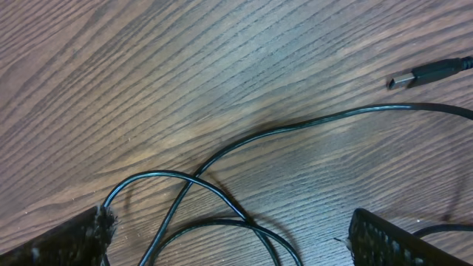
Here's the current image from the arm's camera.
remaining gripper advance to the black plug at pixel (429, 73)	0.094 meters
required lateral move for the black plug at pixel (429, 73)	Right
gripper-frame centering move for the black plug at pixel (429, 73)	0.133 meters to the right, then 0.040 meters up
